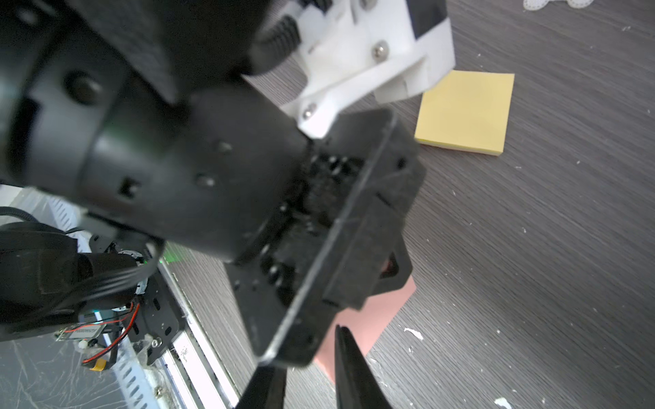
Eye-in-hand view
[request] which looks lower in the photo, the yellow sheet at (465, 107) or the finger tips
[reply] the finger tips
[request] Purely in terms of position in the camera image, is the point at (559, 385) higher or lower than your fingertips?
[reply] lower
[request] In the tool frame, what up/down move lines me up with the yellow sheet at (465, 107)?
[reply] up: 2.7 inches
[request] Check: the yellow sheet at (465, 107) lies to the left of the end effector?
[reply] no
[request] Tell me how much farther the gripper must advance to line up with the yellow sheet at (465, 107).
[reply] around 6.8 inches
